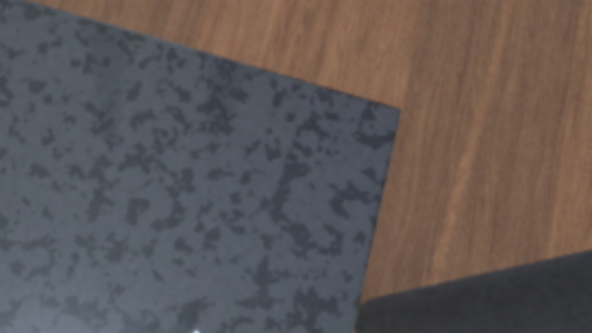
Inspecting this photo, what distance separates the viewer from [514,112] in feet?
3.833

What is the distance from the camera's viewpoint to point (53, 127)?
0.224 metres

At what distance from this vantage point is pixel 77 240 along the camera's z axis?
21.5cm

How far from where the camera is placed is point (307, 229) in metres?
0.236

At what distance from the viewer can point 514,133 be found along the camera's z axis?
3.793ft
